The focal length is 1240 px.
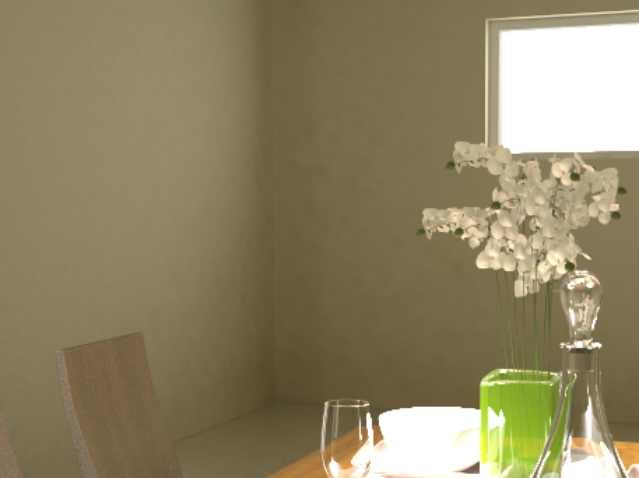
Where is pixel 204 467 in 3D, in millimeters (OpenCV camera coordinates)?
(-565, 1126, 6058)

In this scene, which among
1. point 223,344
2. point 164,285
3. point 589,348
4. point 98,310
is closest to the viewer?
point 589,348

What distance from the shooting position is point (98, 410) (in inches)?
99.1

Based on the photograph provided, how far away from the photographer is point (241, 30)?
7452 mm

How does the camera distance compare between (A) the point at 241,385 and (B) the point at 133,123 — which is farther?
(A) the point at 241,385

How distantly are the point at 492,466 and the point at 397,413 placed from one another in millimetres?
546

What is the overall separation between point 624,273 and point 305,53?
7.83ft

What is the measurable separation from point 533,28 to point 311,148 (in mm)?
1543

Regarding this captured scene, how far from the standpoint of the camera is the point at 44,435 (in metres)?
5.48

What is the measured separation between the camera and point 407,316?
765 cm

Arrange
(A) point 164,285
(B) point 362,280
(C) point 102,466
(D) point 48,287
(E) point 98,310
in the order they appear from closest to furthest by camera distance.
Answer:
(C) point 102,466, (D) point 48,287, (E) point 98,310, (A) point 164,285, (B) point 362,280

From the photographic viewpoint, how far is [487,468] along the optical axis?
6.13 feet

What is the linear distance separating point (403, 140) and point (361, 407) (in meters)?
5.99

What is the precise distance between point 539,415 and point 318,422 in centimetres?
551

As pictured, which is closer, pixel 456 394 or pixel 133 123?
pixel 133 123

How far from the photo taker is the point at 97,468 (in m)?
2.43

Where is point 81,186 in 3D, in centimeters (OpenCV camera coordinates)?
(-111, -24, 578)

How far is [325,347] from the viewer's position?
7.85 meters

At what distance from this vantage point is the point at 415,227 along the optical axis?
7.62 meters

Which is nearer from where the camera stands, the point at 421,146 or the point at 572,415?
the point at 572,415

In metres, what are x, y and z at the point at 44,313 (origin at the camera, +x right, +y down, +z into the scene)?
(-1.22, 0.33, 5.49)

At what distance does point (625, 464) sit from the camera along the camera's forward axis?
2423 mm

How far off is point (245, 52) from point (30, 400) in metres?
2.92
